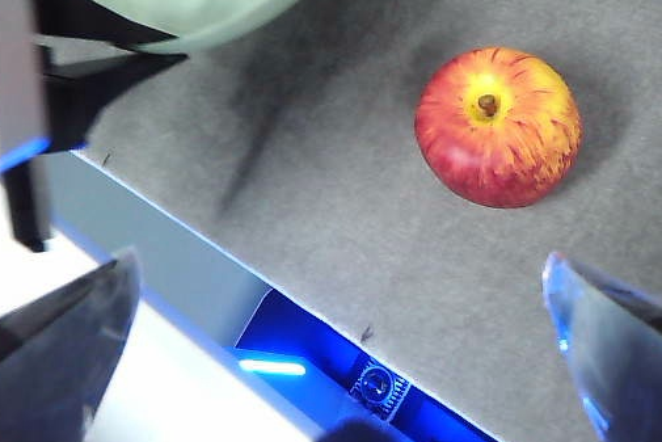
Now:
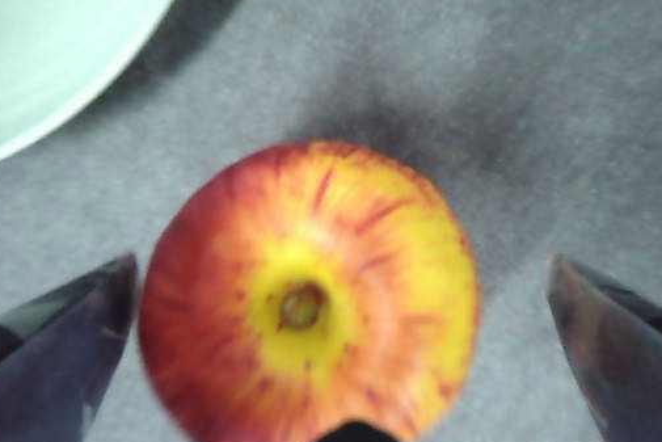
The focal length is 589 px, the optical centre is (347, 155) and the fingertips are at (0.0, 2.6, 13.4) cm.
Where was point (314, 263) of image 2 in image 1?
[492, 84]
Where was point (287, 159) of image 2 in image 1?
[479, 50]
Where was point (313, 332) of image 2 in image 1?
[493, 115]
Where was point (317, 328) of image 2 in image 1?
[495, 113]
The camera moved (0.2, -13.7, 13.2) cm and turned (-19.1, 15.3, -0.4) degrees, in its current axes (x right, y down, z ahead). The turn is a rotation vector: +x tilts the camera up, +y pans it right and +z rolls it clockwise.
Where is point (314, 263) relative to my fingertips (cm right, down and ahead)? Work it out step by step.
Match in image 1: (492, 84)
Lens distortion: small
Corrected for the turn = (492, 84) rotated by (19.1, -15.3, 0.4) degrees = (338, -127)
Shift in y = -127 − 263 = -390 px
Pixels from centre = -127 − 155 = -282 px
Depth = (focal length × move down − pixels from centre × move ahead) ÷ shift = (589 × (-13.7) − (-282) × 13.2) ÷ (-390) = (-8069.3 − (-3722.4)) ÷ (-390) = -4346.9 ÷ (-390) = 11.1 cm
Right of the camera = (x − centre x) × depth ÷ focal length = (314 − 347) × 11.1 ÷ 589 = -0.6 cm
Down from the camera = (y − centre y) × depth ÷ focal length = (263 − 155) × 11.1 ÷ 589 = 2.0 cm
From the fingertips = (right, down, depth) − fingertips = (-0.6, 2.0, 11.1) − (0.0, 2.6, 13.4) = (-0.6, -0.6, -2.3) cm
Between the fingers? maybe
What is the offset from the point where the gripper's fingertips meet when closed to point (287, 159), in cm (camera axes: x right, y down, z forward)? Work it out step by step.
Match in image 1: (479, 50)
Lens distortion: small
Corrected for the turn = (479, 50) rotated by (19.1, -15.3, 0.4) degrees = (326, -169)
Shift in y = -169 − 159 = -328 px
Pixels from centre = -169 − 155 = -324 px
Depth = (focal length × move down − pixels from centre × move ahead) ÷ shift = (589 × (-13.7) − (-324) × 13.2) ÷ (-328) = (-8069.3 − (-4276.8)) ÷ (-328) = -3792.5 ÷ (-328) = 11.6 cm
Right of the camera = (x − centre x) × depth ÷ focal length = (287 − 347) × 11.6 ÷ 589 = -1.2 cm
Down from the camera = (y − centre y) × depth ÷ focal length = (159 − 155) × 11.6 ÷ 589 = 0.1 cm
From the fingertips = (right, down, depth) − fingertips = (-1.2, 0.1, 11.6) − (0.0, 2.6, 13.4) = (-1.2, -2.5, -1.8) cm
Between the fingers? no
